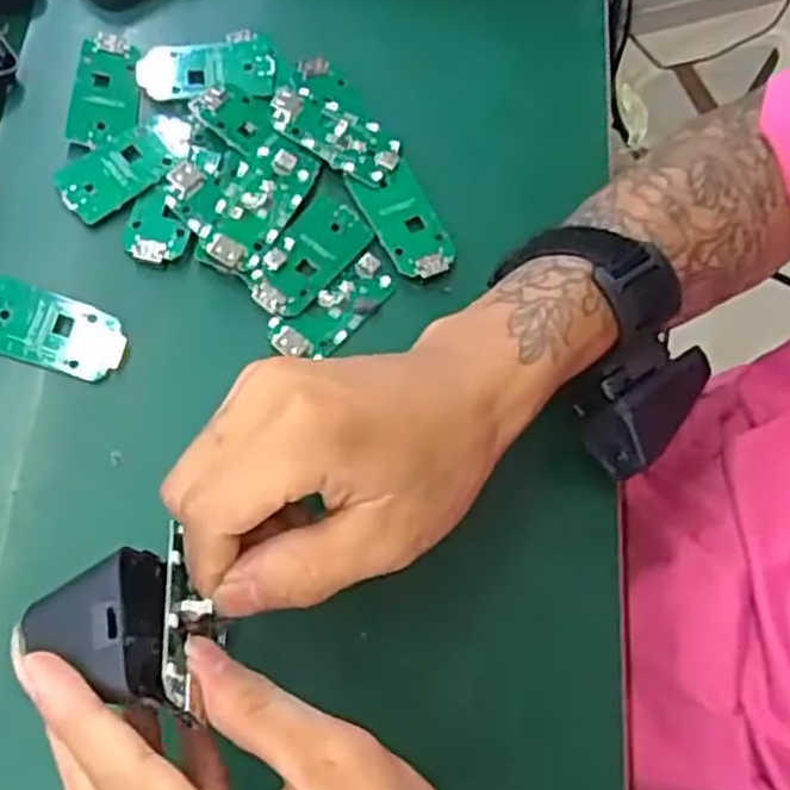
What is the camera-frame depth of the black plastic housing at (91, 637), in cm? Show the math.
Opposite edges: (121, 547), (120, 708)
True size across the line of sight ≈ 4.7 cm
Size in pixels = √((121 - 120)² + (708 - 547)²) = 161 px
Focal length ≈ 850 px
Distance from the camera = focal length × true size / size in pixels = 850 × 4.7 / 161 = 24.8 cm
